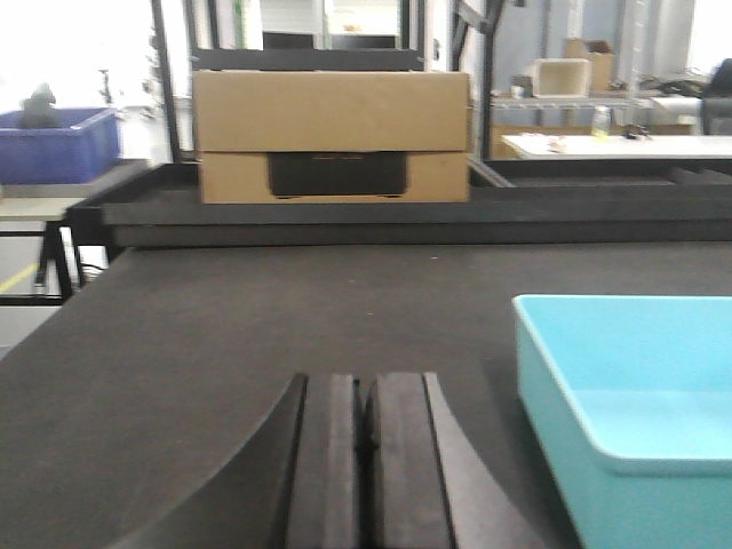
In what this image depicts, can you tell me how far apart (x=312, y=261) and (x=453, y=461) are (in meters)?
0.826

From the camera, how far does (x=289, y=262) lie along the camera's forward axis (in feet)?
2.960

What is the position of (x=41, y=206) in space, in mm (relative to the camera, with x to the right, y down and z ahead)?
(-738, -108, 1353)

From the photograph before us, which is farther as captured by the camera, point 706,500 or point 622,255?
point 622,255

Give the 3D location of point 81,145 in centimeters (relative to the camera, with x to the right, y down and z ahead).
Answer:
(-69.5, -27.1, 145.8)

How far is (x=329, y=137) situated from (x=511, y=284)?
0.379 m

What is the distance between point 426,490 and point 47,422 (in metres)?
0.544

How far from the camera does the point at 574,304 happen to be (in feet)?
1.765

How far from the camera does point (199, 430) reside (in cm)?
50.7

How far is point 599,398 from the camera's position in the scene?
54.5 cm

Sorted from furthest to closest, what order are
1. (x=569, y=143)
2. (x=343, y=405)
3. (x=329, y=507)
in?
(x=569, y=143)
(x=343, y=405)
(x=329, y=507)

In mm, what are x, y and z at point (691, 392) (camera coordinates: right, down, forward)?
(327, 137, 555)

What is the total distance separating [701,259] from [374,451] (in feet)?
3.277

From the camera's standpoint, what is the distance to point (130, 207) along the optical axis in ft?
3.097

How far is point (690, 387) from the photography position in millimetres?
556

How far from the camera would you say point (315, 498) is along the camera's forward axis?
0.078 meters

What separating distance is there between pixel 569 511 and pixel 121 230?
0.800 m

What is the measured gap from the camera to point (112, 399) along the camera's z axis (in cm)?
55.4

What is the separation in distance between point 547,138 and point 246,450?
2438 millimetres

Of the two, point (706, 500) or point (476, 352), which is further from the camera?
point (476, 352)

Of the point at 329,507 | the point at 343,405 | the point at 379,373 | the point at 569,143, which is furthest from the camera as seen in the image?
the point at 569,143

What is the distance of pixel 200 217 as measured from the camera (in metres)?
0.947

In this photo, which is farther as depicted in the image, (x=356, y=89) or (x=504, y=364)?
(x=356, y=89)
